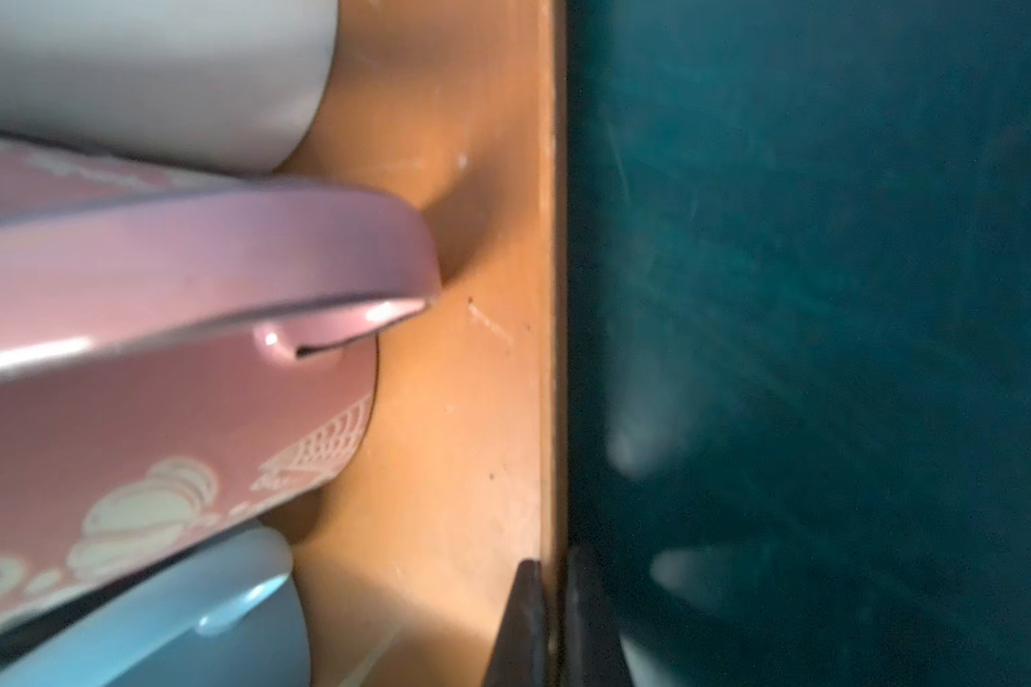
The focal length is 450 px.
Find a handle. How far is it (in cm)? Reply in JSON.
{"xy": [197, 596], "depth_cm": 10.5}
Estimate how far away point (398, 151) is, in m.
0.097
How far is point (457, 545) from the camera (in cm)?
10.1
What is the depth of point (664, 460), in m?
0.084
